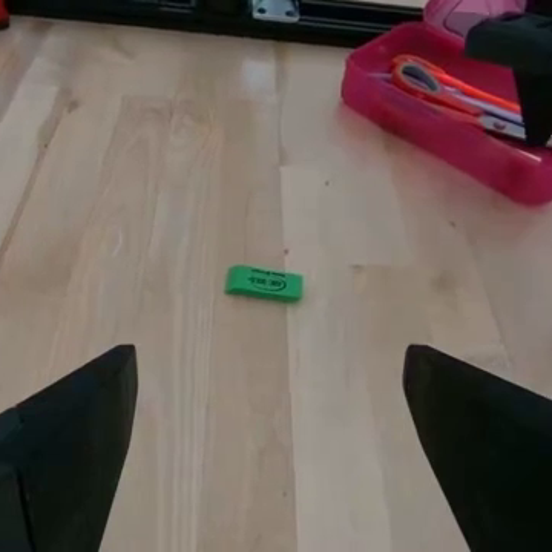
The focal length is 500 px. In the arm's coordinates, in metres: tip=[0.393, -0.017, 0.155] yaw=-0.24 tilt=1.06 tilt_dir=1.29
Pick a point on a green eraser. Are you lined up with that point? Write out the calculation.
Green eraser: at (255, 282)
Where the gripper would land, going straight down: (221, 538)
Offset right in the picture ~ 0.021 m
Offset up in the picture ~ 0.148 m
Picture right, in the arm's axes = (cos(yaw), sin(yaw)) = (cos(-0.24), sin(-0.24)) = (0.971, -0.238)
Picture up, in the arm's axes = (-sin(yaw), cos(yaw)) = (0.238, 0.971)
Move = offset right * picture right + offset up * picture up = 0.021 * (0.971, -0.238) + 0.148 * (0.238, 0.971) = (0.056, 0.139) m
Target = tip + move = (0.393, -0.017) + (0.056, 0.139) = (0.449, 0.122) m
Length of the move = sqrt(0.056**2 + 0.139**2) = 0.150 m
Lined up (within 0.02 m)? 0.150 >= 0.02, so no
